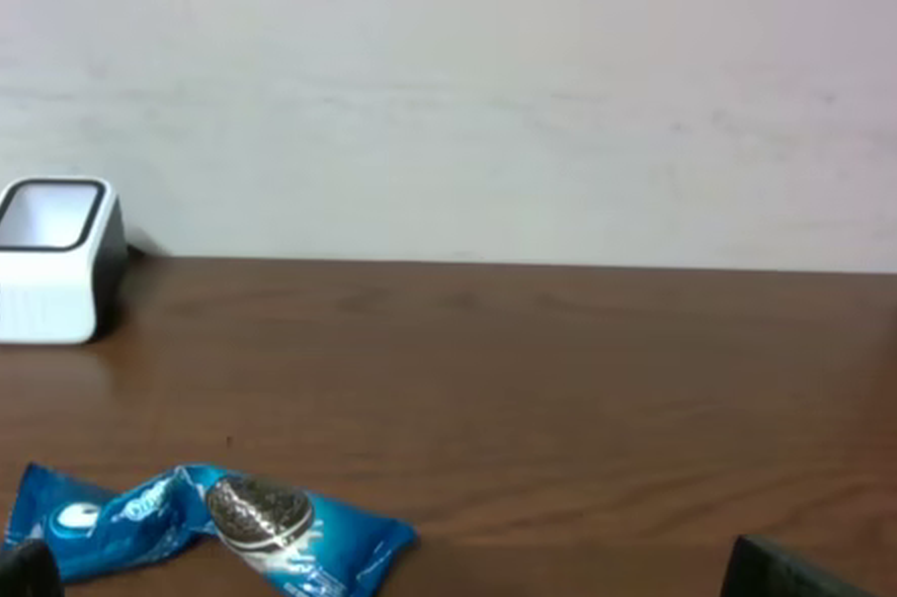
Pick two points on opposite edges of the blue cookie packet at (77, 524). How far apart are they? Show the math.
Real size ~ 8.2 cm
Edge pixels: (8, 520), (202, 532)
Size in pixels = sqrt((202 - 8)**2 + (532 - 520)**2) = 194 px
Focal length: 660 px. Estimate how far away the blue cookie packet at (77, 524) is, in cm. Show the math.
Depth = focal length * real size / size in pixels = 660 * 8.2 / 194 = 27.9 cm
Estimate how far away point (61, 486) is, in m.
0.291
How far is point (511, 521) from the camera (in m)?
0.326
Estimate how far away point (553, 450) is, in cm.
37.3
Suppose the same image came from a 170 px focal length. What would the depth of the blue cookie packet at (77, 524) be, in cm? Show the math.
Depth = focal length * real size / size in pixels = 170 * 8.2 / 194 = 7.2 cm
